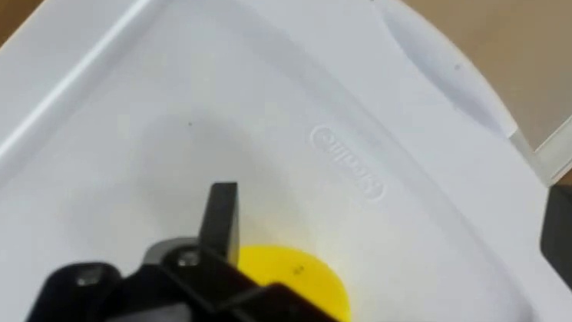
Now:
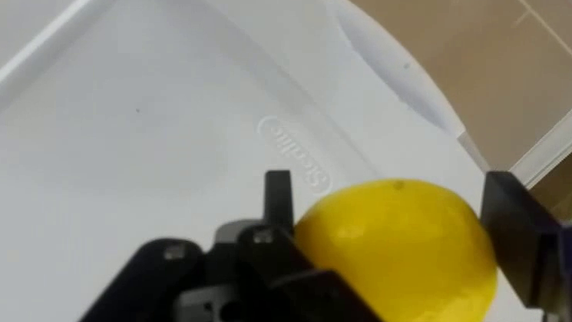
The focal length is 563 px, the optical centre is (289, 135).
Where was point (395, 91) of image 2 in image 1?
[447, 96]
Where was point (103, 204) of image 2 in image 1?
[162, 216]
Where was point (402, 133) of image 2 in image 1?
[455, 139]
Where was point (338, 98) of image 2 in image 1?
[390, 106]
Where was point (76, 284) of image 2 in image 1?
hidden
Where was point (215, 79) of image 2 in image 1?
[265, 90]
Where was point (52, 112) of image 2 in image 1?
[106, 129]
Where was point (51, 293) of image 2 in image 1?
hidden
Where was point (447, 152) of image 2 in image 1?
[501, 156]
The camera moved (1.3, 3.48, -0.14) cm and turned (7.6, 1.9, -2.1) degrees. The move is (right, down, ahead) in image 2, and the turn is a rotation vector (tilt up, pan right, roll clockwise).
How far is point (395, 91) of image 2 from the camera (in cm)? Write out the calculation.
Same point in image 1: (447, 96)
Lens distortion: small
Without the rotation = (447, 96) rotated by (-7.6, -1.9, 2.1) degrees = (427, 176)
Parallax in y = 176 − 91 = 85 px
Pixels from centre = 176 − 135 = 41 px
Depth = (focal length × move down − pixels from centre × move ahead) ÷ parallax = (563 × 3.48 − 41 × (-0.14)) ÷ 85 = (1959.24 − (-5.74)) ÷ 85 = 1964.98 ÷ 85 = 23.1 cm
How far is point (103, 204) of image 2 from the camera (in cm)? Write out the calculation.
Same point in image 1: (162, 216)
Lens distortion: small
Without the rotation = (162, 216) rotated by (-7.6, -1.9, 2.1) degrees = (134, 290)
Parallax in y = 290 − 204 = 86 px
Pixels from centre = 290 − 135 = 155 px
Depth = (focal length × move down − pixels from centre × move ahead) ÷ parallax = (563 × 3.48 − 155 × (-0.14)) ÷ 86 = (1959.24 − (-21.7)) ÷ 86 = 1980.94 ÷ 86 = 23.0 cm
